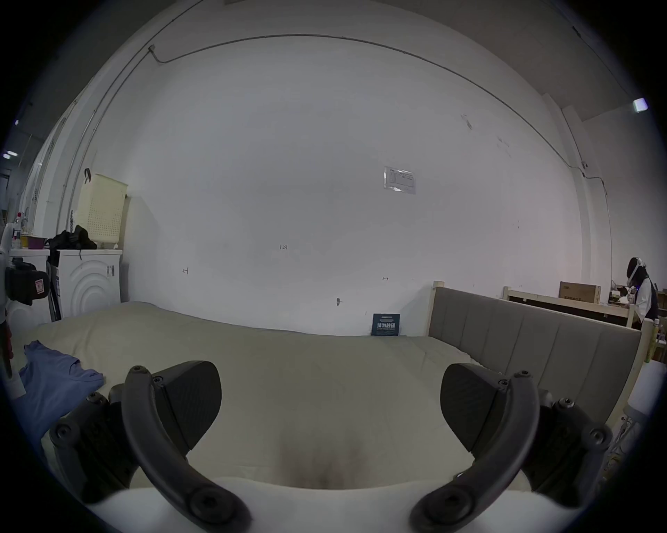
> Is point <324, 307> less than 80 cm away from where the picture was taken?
nope
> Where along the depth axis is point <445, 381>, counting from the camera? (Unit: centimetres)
7.9 cm
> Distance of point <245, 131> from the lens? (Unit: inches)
40.6 in
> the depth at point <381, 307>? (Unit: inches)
46.0 in
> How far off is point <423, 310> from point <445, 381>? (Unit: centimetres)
126.4 cm
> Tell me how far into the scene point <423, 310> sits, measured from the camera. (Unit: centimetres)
119.9 cm
